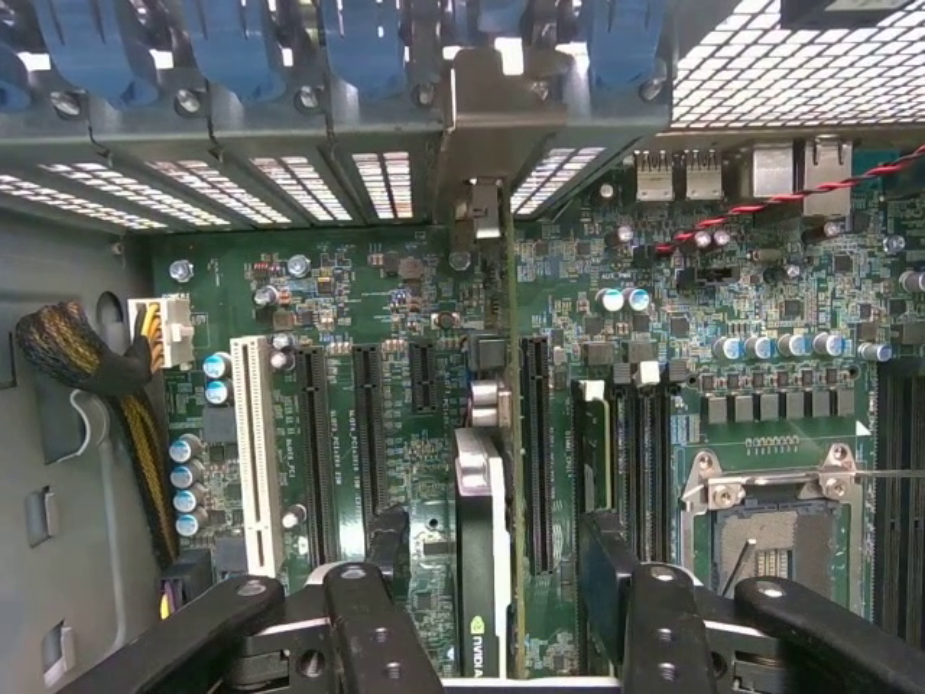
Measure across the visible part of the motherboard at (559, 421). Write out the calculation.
Physical size: about 27.4 cm
Endpoints: (170, 454), (880, 395)
Apparent size = sqrt((880 - 170)^2 + (454 - 395)^2) = 712 px
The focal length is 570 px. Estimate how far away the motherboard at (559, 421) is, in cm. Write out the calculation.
Distance from the camera = focal length * physical size / apparent size = 570 * 27.4 / 712 = 21.9 cm
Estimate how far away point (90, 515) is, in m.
0.172
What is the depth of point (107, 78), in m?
0.087
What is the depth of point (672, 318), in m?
0.218
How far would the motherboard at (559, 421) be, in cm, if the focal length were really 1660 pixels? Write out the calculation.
Distance from the camera = focal length * physical size / apparent size = 1660 * 27.4 / 712 = 63.9 cm
